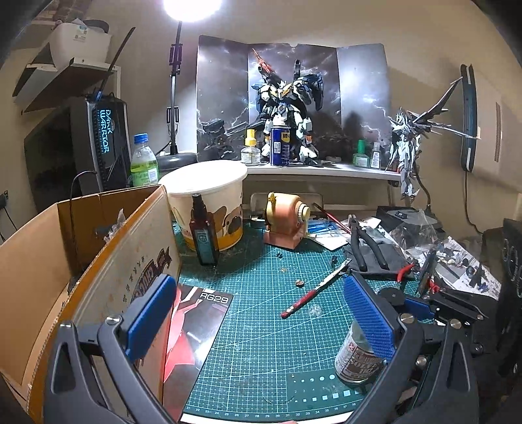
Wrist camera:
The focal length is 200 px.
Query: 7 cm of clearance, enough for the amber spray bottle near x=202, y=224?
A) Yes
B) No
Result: A
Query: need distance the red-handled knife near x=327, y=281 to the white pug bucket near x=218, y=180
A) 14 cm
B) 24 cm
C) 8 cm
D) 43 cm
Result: B
